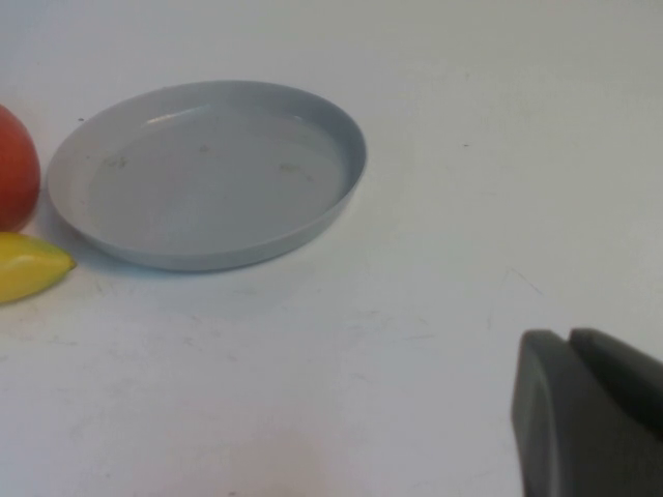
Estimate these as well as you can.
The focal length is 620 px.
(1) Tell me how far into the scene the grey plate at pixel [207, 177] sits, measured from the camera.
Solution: Around 379 mm
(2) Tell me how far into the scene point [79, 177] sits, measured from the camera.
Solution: Around 375 mm
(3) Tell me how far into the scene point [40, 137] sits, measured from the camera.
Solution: Around 417 mm
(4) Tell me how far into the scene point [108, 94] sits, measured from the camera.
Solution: Around 458 mm
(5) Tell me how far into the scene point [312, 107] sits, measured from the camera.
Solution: Around 417 mm
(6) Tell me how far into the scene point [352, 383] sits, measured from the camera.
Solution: Around 269 mm
